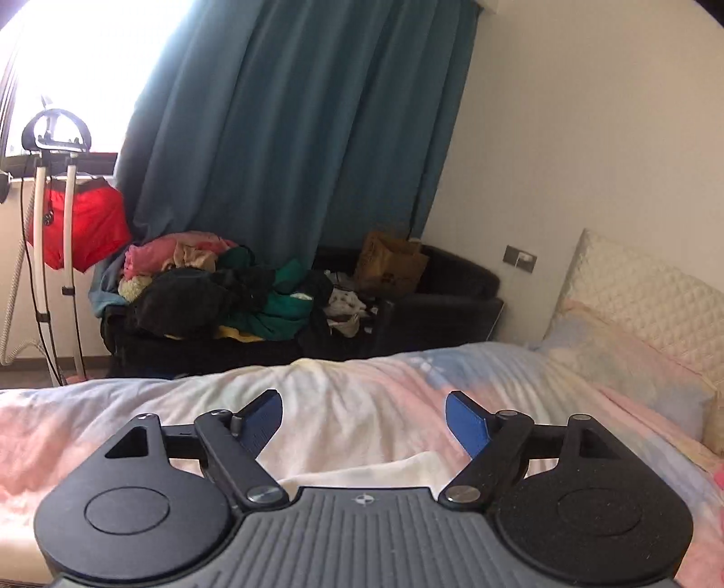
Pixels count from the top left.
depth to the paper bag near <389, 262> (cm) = 142.7
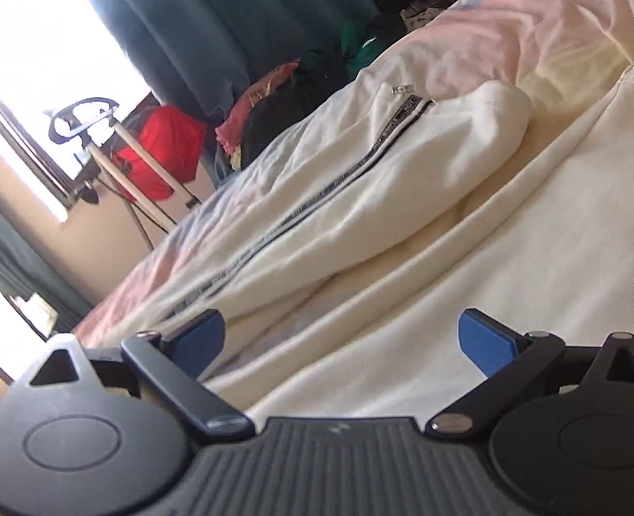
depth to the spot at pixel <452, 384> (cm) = 15.9
